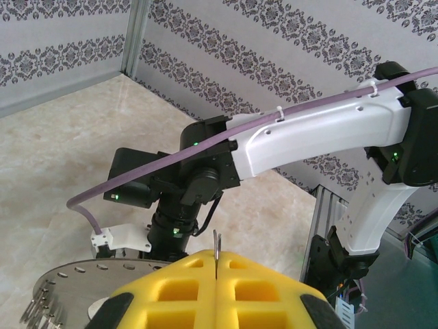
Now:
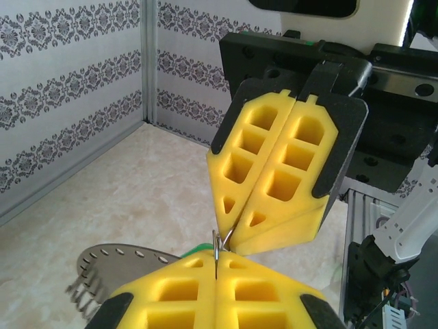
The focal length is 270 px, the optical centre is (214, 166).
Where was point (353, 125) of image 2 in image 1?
moved
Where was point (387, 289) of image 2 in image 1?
[342, 283]
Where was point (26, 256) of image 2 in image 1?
out of view
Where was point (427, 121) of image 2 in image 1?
moved
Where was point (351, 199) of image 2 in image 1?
[320, 195]
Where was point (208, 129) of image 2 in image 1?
[190, 96]
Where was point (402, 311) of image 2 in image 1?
[352, 306]
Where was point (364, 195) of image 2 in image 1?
[332, 193]
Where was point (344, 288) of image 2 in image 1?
[303, 277]
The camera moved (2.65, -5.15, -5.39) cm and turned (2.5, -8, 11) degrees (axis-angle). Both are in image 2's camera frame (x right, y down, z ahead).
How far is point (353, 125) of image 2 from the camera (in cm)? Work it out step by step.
Same point in image 1: it moved, so can't triangulate
Depth by eye: about 9.6 cm
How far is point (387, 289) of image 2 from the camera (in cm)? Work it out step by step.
Same point in image 1: (342, 283)
Lens distortion: small
With the camera's turn undone = (342, 283) rotated by (-2.5, 8, -11) degrees = (419, 275)
Parallax in x = 419 - 387 = 32 px
Pixels from centre = 419 - 214 = 205 px
Depth = (focal length * move right - pixels from centre * move ahead) / parallax = (270 * 2.65 - 205 * (-5.39)) / 32 = (715.5 - (-1104.95)) / 32 = 1820.45 / 32 = 56.9 cm
